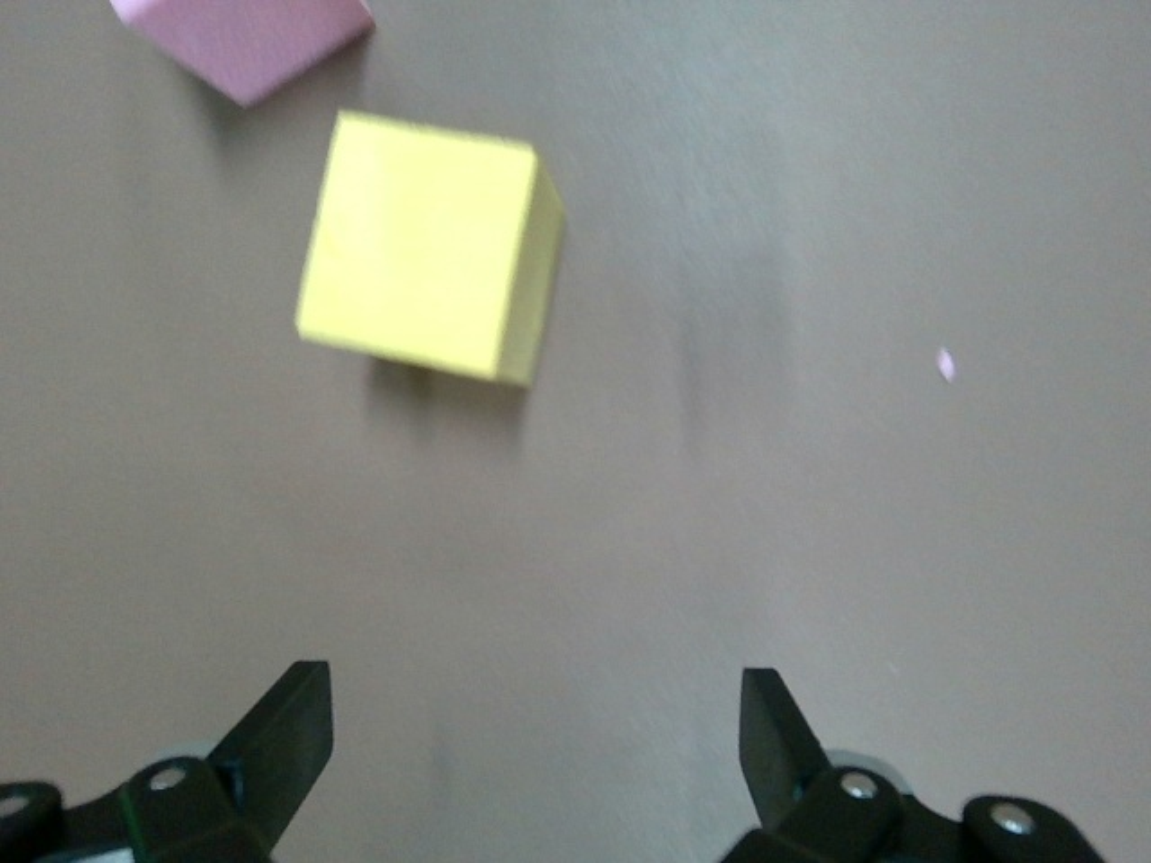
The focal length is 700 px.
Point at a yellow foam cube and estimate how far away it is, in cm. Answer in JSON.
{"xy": [437, 229], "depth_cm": 19.4}
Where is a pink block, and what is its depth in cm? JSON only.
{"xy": [245, 45], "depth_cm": 23.2}
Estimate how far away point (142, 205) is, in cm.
26.5
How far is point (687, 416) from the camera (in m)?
0.247
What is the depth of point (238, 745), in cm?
11.6
